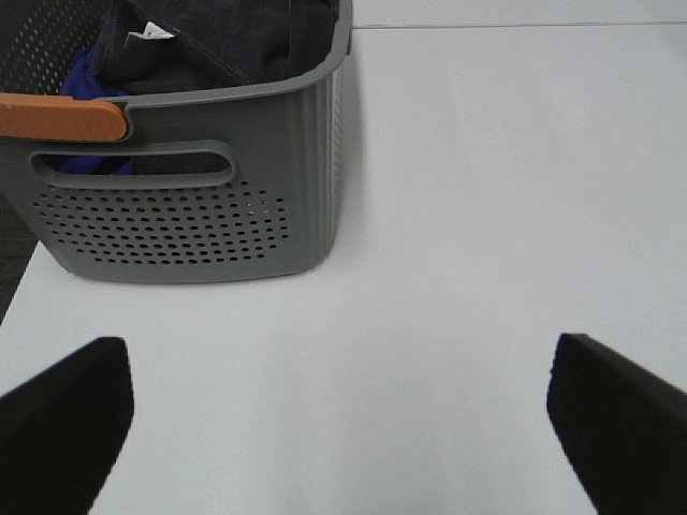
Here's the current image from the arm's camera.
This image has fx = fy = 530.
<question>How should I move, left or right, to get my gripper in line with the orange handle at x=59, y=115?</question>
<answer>Left</answer>
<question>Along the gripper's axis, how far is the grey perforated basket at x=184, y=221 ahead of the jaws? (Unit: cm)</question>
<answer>24.6 centimetres</answer>
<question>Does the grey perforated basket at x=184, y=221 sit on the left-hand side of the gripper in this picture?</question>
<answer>Yes</answer>
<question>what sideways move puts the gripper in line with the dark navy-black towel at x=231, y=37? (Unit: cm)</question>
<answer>8.7 centimetres to the left</answer>
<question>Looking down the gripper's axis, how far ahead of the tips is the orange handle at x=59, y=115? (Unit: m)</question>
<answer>0.189 metres</answer>
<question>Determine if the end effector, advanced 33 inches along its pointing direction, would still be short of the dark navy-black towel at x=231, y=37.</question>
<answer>No</answer>
